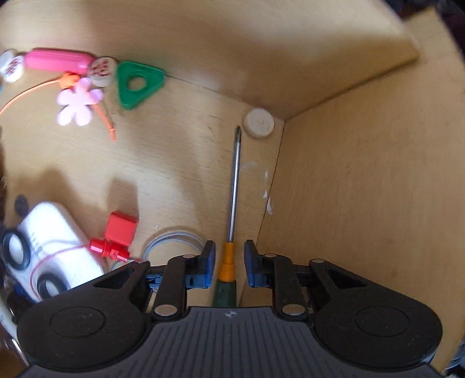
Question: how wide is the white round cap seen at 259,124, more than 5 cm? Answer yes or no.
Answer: No.

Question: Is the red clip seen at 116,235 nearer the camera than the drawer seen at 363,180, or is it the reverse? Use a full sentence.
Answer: From the camera's viewpoint, the closer of the red clip seen at 116,235 and the drawer seen at 363,180 is the drawer.

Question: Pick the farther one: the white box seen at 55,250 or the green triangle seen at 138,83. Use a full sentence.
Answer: Of the two, the white box seen at 55,250 and the green triangle seen at 138,83, the farther is the green triangle.

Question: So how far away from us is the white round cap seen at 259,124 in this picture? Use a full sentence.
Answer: From where the picture was taken, the white round cap seen at 259,124 is about 0.181 m away.

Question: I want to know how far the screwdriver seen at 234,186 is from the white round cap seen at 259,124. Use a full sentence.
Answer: A straight line from the screwdriver seen at 234,186 to the white round cap seen at 259,124 would be 0.059 m long.

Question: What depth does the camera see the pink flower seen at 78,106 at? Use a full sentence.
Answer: The range from the camera to the pink flower seen at 78,106 is 0.137 m.

